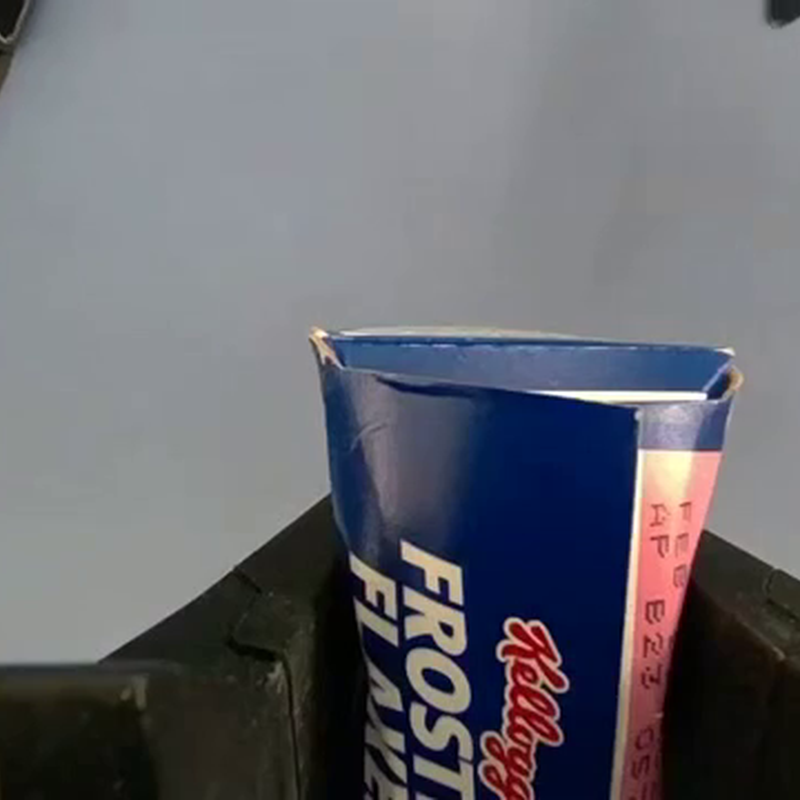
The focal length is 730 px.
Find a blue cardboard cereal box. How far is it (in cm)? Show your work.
Location: (501, 581)
Edge pixels: (350, 564), (692, 564)
Apparent size = 692 - 350 = 342 px
Actual size ≈ 3.5 cm
Distance from the camera = focal length · actual size / apparent size = 730 · 3.5 / 342 = 7.5 cm
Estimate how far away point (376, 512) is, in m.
0.075
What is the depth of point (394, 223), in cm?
30.9
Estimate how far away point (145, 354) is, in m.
0.290
